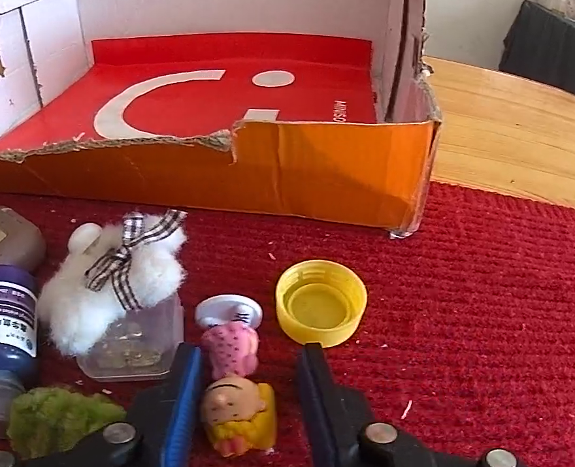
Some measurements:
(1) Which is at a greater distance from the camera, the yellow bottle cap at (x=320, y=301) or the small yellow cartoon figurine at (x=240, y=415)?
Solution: yellow bottle cap
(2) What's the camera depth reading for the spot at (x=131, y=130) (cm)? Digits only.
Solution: 23.3
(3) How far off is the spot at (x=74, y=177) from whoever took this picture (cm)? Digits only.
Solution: 16.0
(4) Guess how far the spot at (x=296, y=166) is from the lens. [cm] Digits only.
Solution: 14.3
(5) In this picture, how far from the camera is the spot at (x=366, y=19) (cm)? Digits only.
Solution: 28.6
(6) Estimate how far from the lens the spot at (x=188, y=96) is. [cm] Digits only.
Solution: 27.3
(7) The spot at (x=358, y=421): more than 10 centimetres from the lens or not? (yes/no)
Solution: no
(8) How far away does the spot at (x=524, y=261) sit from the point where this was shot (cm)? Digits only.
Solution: 16.3
